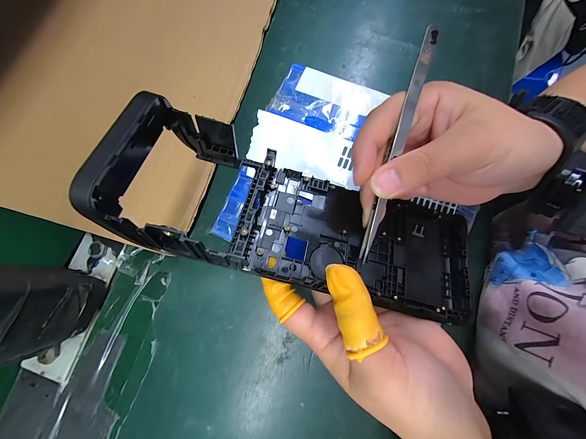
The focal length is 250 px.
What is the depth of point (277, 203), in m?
0.130
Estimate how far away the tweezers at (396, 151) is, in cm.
14.1
